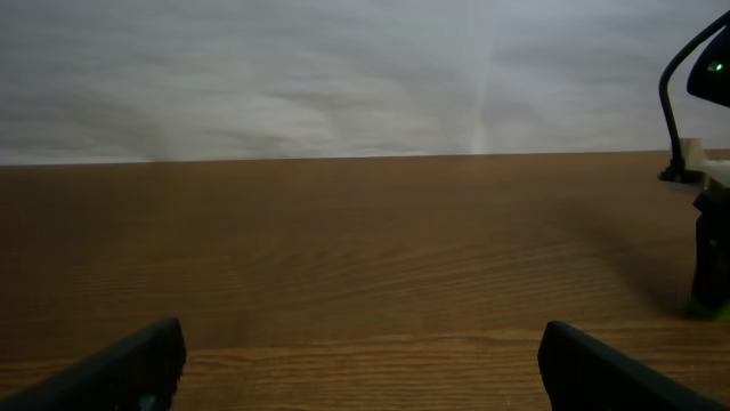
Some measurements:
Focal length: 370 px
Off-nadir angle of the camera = 60 degrees
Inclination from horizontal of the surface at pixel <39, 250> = 0 degrees
